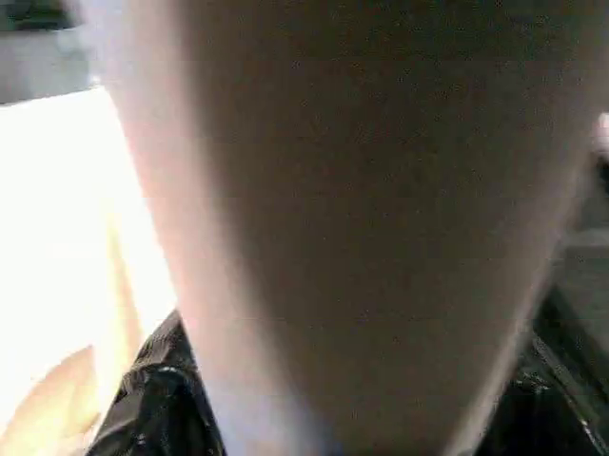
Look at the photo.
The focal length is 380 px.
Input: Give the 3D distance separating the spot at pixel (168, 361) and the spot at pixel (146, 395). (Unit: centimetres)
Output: 0.6 cm
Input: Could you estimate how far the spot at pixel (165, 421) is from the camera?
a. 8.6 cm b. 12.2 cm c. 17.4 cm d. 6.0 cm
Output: d
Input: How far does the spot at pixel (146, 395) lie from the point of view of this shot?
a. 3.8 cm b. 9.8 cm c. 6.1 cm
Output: c
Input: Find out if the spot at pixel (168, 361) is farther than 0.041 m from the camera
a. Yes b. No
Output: a
